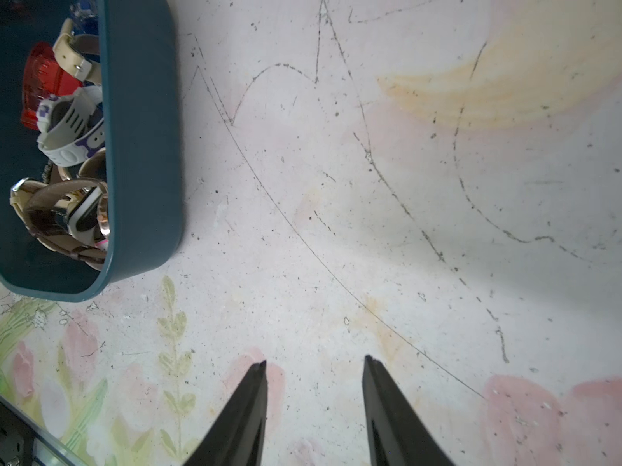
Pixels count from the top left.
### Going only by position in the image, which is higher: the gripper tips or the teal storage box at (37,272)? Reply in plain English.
The teal storage box at (37,272) is higher in the image.

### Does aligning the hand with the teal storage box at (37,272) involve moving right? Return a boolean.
false

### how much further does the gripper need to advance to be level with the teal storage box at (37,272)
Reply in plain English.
Only counting the approach direction, the teal storage box at (37,272) is forward of the fingertip plane by 4.6 inches.

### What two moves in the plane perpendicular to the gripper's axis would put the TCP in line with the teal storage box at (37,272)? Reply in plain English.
Aligning the claw with the teal storage box at (37,272) in gripper coordinates takes 9.2 inches left and 1.7 inches down.

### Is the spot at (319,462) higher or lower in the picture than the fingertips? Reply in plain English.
The spot at (319,462) is lower in the picture.

